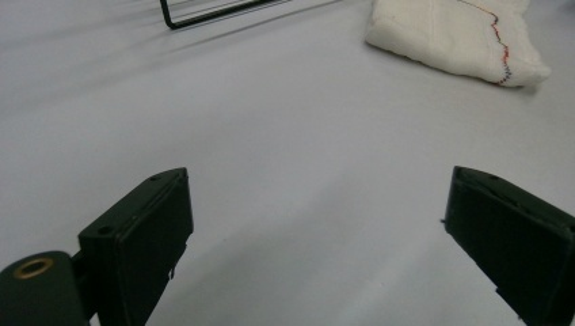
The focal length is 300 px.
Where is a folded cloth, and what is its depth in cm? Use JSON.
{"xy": [456, 37], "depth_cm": 23.2}
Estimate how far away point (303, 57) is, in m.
0.221
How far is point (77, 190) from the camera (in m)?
0.137
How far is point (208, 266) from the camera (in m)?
0.125
